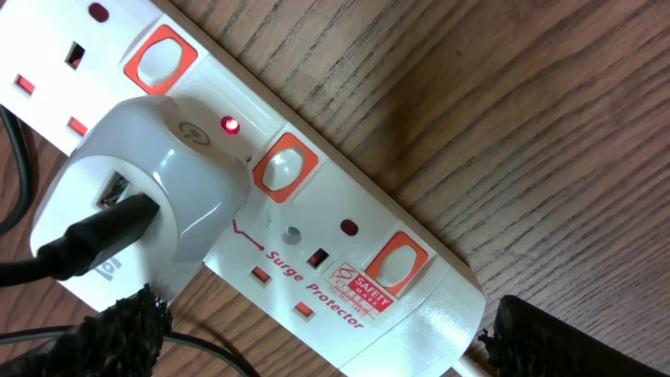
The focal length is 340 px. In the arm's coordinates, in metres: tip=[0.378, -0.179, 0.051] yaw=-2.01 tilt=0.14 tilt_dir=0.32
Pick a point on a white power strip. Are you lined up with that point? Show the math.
White power strip: pixel (325, 252)
Going straight down, the gripper lands at: (340, 256)
Offset right in the image ≈ -0.006 m
Offset up in the image ≈ 0.001 m
Image right, in the arm's axes = (cos(yaw), sin(yaw)) = (cos(-2.01), sin(-2.01)) = (-0.425, -0.905)
Image up, in the arm's axes = (-sin(yaw), cos(yaw)) = (0.905, -0.425)
Move = offset right × image right + offset up × image up = -0.006 × (-0.425, -0.905) + 0.001 × (0.905, -0.425) = (0.003, 0.005) m
Target = tip + move = (0.378, -0.179) + (0.003, 0.005) = (0.381, -0.174) m
Length of the move = √(0.003² + 0.005²) = 0.006 m
Lined up (within 0.02 m)? 0.006 < 0.02, so yes
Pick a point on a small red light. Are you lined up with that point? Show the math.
Small red light: pixel (228, 124)
Going straight down, the gripper lands at: (340, 256)
Offset right in the image ≈ -0.039 m
Offset up in the image ≈ 0.047 m
Image right, in the arm's axes = (cos(yaw), sin(yaw)) = (cos(-2.01), sin(-2.01)) = (-0.425, -0.905)
Image up, in the arm's axes = (-sin(yaw), cos(yaw)) = (0.905, -0.425)
Move = offset right × image right + offset up × image up = -0.039 × (-0.425, -0.905) + 0.047 × (0.905, -0.425) = (0.059, 0.015) m
Target = tip + move = (0.378, -0.179) + (0.059, 0.015) = (0.437, -0.164) m
Length of the move = √(0.059² + 0.015²) = 0.061 m
Lined up (within 0.02 m)? 0.061 ≥ 0.02, so no
